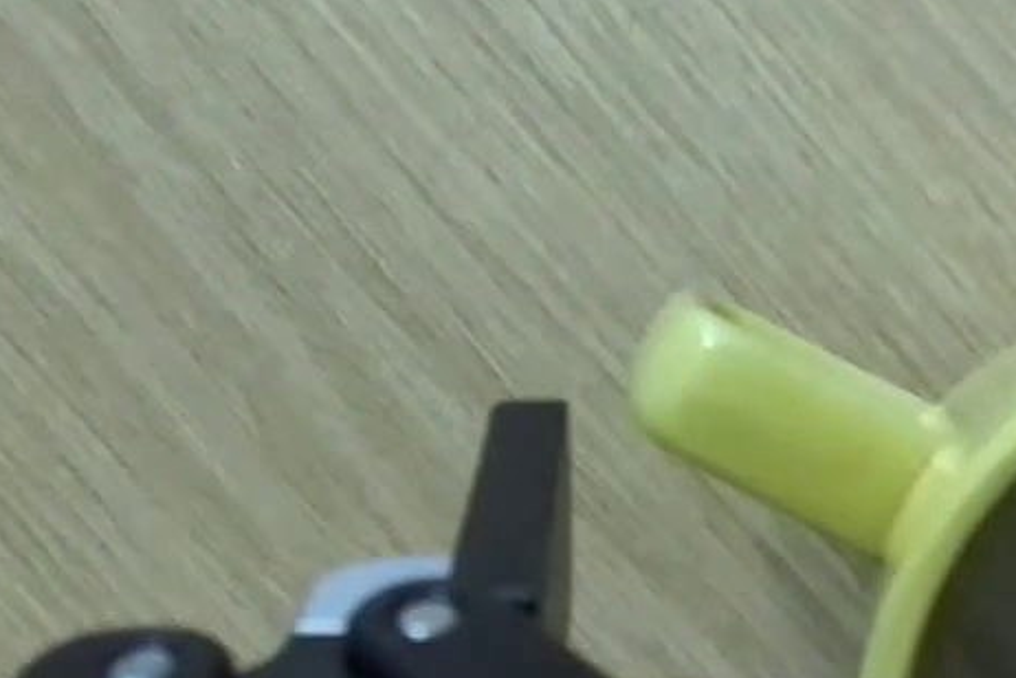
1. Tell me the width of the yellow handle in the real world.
approx. 0.018 m
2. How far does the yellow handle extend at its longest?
approx. 0.033 m
